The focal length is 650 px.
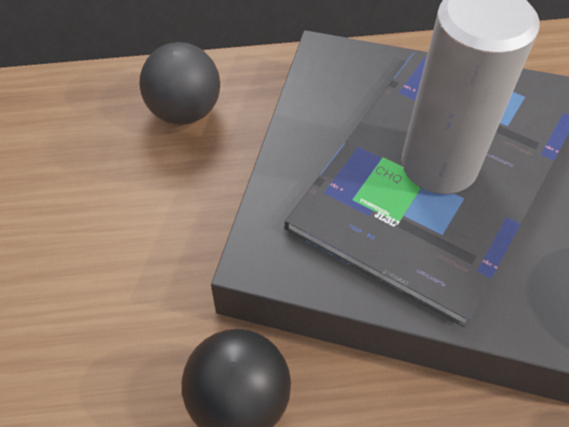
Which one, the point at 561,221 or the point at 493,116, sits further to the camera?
the point at 561,221

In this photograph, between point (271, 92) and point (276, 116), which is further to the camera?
point (271, 92)

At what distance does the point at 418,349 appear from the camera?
1.371 feet

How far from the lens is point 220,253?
48.5 centimetres

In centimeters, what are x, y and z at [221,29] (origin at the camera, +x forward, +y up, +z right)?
(94.2, 26.7, -9.1)

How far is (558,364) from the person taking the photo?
393mm

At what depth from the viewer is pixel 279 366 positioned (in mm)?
381

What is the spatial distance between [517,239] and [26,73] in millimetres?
445

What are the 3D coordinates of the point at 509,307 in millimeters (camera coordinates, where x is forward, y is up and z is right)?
(414, -59, 141)

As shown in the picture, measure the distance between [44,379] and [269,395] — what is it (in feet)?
0.536

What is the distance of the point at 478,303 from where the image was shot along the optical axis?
41.5 cm

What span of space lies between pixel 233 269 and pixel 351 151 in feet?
0.402

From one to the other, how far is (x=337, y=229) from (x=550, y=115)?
19.2 centimetres

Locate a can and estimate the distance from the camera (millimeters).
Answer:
(466, 89), 364 millimeters

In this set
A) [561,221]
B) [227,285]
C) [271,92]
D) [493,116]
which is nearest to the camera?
[493,116]

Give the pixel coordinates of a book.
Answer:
(421,223)

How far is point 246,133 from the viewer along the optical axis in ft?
1.808

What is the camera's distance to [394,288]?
420 mm

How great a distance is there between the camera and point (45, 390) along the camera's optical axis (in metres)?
0.425

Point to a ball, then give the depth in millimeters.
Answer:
(236, 381), 363 millimeters
